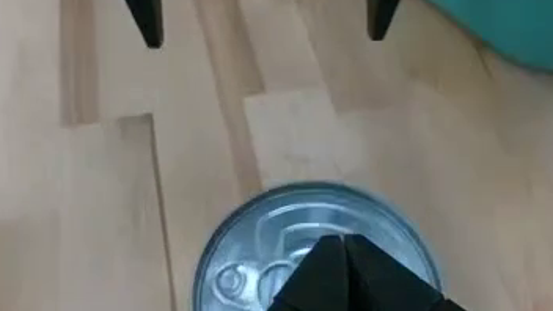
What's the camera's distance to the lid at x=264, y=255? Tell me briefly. Seen from the camera, the lid at x=264, y=255 lies at a depth of 18.0 centimeters.
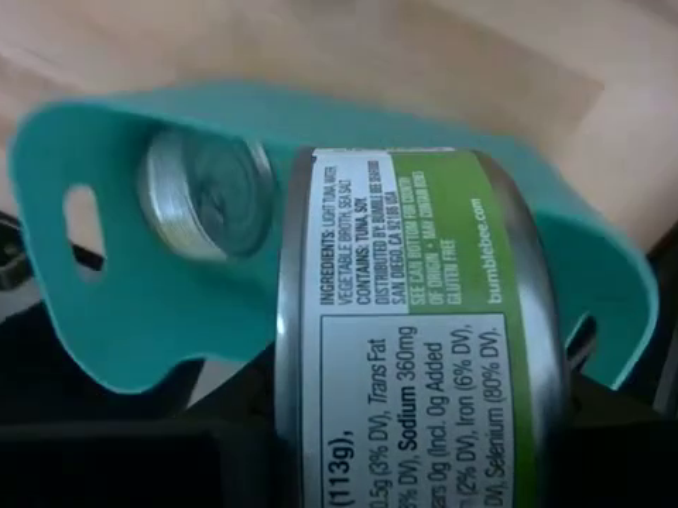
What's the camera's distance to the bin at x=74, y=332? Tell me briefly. Seen from the camera, the bin at x=74, y=332 lies at a depth of 25.7 centimeters.
